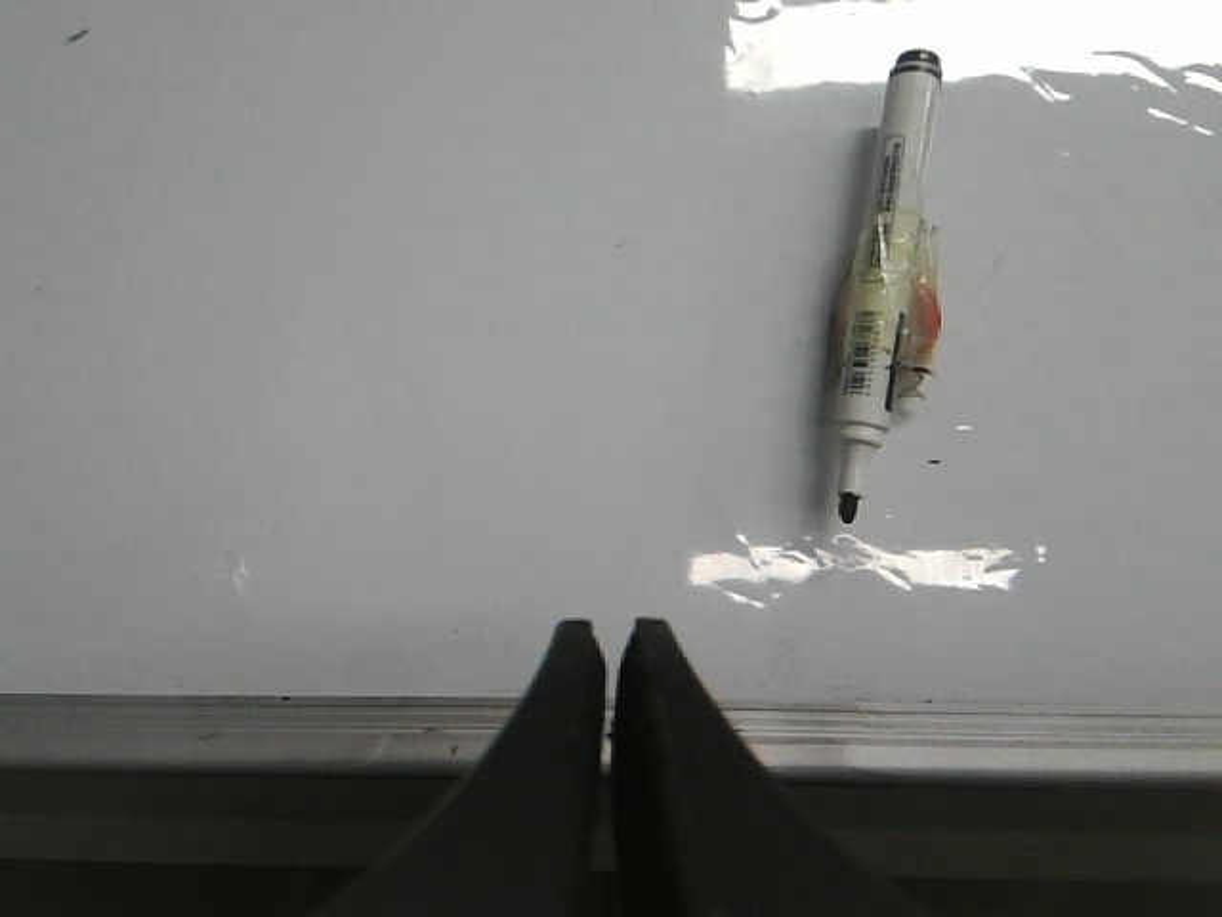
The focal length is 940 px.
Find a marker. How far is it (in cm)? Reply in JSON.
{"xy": [888, 316], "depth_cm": 24.7}
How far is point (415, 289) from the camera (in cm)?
27.7
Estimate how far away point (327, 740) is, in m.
0.234
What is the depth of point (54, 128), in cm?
28.5
